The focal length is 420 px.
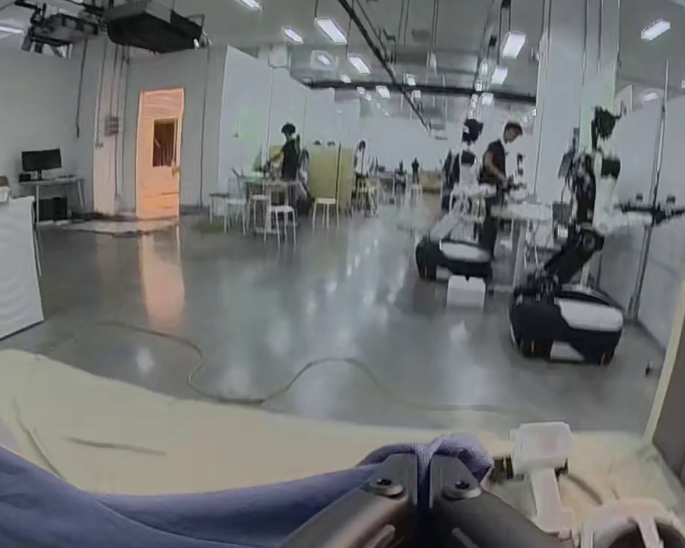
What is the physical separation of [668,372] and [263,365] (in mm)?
1896

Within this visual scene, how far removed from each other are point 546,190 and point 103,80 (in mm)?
7341

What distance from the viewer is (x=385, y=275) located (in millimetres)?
4024

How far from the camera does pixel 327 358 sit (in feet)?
7.566

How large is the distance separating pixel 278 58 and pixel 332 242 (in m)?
3.854

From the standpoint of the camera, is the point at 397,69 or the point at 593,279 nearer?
the point at 593,279

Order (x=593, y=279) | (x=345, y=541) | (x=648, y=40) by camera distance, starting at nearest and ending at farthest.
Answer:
(x=345, y=541) < (x=593, y=279) < (x=648, y=40)

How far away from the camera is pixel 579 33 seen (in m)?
4.480

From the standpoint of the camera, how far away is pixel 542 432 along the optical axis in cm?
61.8

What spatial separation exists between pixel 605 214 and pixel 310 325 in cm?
194.6

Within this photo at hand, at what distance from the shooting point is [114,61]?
6323 millimetres

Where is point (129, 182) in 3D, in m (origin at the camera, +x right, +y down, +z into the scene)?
(-3.865, -1.590, 6.985)

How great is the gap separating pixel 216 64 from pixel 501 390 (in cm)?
673.2

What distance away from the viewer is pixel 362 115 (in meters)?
6.759

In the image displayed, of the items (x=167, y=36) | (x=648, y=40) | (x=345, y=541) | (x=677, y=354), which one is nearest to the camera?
(x=345, y=541)

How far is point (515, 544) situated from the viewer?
0.062m

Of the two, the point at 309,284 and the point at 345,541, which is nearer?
the point at 345,541

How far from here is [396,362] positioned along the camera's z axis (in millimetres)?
2281

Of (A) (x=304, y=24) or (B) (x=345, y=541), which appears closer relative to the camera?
(B) (x=345, y=541)

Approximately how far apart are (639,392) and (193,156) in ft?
22.991

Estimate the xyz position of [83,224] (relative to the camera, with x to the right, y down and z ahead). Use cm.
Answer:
(-429.4, -78.9, 620.3)

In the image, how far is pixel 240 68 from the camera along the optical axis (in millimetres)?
6581

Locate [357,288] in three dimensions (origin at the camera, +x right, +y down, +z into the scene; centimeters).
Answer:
(12.8, 12.4, 363.2)
